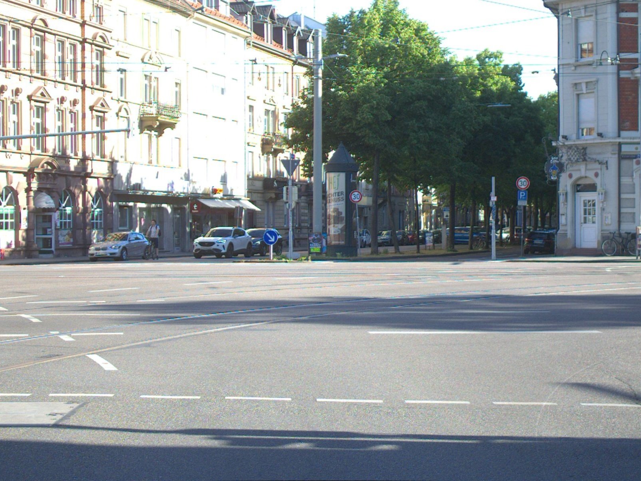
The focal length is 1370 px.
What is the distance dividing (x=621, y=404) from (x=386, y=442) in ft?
9.56

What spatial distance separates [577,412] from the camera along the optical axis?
1061 centimetres

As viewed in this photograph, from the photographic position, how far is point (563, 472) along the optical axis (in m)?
8.18

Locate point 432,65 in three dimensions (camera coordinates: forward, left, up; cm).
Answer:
(7039, -576, 892)

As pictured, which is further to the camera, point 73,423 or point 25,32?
point 25,32

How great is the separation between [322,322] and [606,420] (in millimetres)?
8412

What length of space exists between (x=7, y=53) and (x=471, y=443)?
58440 millimetres

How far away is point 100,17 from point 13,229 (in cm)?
1427

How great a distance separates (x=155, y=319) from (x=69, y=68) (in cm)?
5410

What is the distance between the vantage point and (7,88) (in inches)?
2539

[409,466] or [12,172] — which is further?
[12,172]

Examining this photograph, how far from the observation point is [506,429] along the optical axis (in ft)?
31.7

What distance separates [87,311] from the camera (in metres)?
20.3

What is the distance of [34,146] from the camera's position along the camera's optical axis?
67140mm

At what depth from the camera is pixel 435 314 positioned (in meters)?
20.1

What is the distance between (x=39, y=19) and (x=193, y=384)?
191 ft

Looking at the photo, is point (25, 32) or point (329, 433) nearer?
point (329, 433)

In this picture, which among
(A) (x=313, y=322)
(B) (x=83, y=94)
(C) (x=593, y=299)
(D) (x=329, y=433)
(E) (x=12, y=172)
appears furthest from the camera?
(B) (x=83, y=94)

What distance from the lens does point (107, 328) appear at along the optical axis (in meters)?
17.4

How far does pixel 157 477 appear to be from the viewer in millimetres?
7821

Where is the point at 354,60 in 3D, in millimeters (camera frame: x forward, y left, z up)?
(70061, -1755, 9111)

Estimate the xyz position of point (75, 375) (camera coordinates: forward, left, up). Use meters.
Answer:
(12.34, 2.20, -1.21)

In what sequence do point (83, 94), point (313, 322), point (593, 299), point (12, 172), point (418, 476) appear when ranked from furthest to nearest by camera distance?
1. point (83, 94)
2. point (12, 172)
3. point (593, 299)
4. point (313, 322)
5. point (418, 476)
